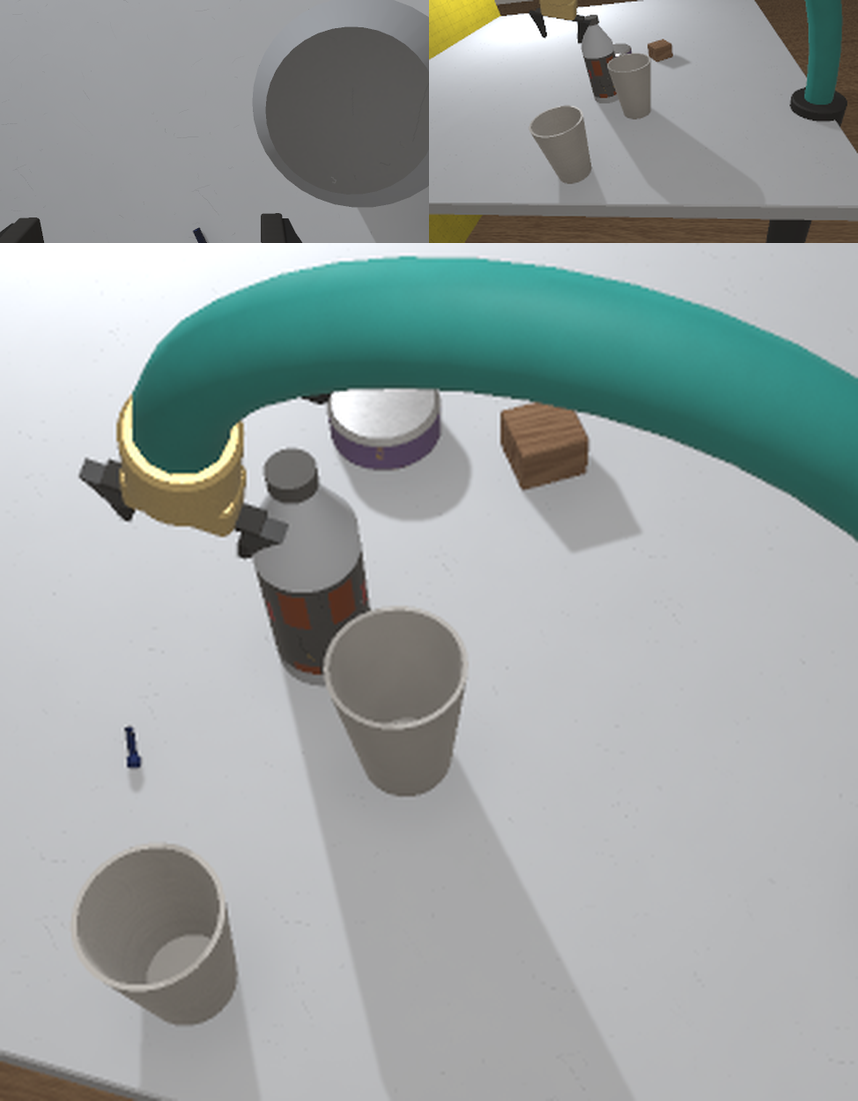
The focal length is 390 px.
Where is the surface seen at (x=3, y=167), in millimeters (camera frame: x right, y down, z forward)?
(-175, 38, 345)

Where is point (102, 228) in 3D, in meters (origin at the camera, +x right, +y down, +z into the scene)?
(-0.085, 0.082, 0.313)

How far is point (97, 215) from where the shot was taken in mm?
314

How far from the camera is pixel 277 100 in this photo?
7.2 centimetres

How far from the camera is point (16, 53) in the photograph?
0.332 meters

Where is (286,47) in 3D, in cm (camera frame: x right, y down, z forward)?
(2.1, -2.2, 11.1)

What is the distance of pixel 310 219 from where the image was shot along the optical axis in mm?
254

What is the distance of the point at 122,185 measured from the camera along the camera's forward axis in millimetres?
304

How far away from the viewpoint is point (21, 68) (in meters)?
0.331

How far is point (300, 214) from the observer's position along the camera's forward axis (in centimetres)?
25.6

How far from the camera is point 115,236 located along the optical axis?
0.309 meters

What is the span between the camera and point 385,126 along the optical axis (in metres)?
0.066
